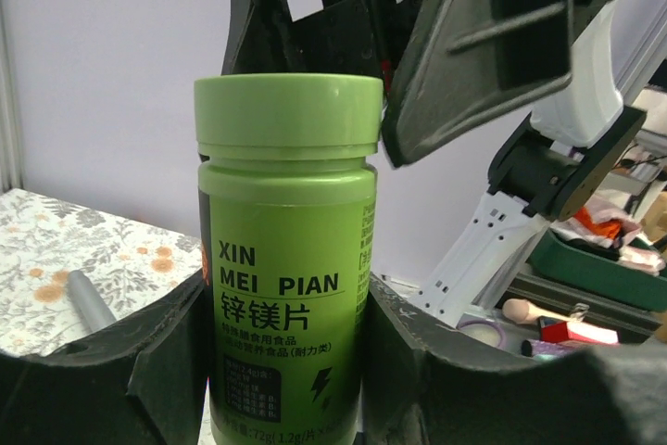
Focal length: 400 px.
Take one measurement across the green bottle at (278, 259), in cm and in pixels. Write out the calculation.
True span ≈ 4.4 cm
Opposite edges: (204, 259), (370, 259)
Span in the image = 370 - 204 = 166 px
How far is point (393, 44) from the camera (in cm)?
18.0
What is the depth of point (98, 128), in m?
0.767
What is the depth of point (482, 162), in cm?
72.2
